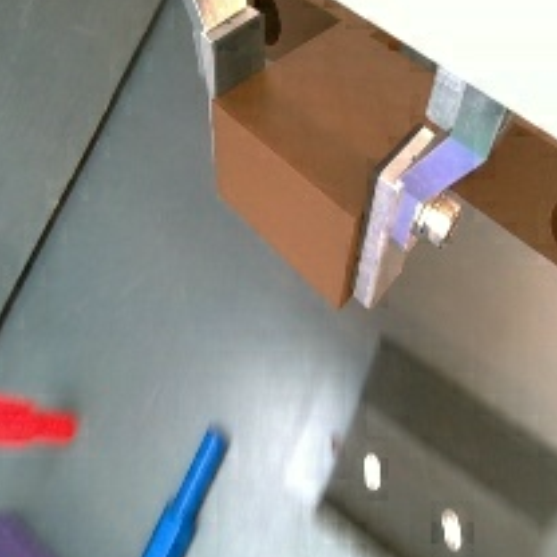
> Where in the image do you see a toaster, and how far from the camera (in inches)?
not in view
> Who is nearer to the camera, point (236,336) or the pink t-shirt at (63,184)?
no pink t-shirt in view
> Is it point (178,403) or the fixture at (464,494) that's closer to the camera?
the fixture at (464,494)
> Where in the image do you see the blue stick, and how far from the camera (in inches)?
(175,520), 10in
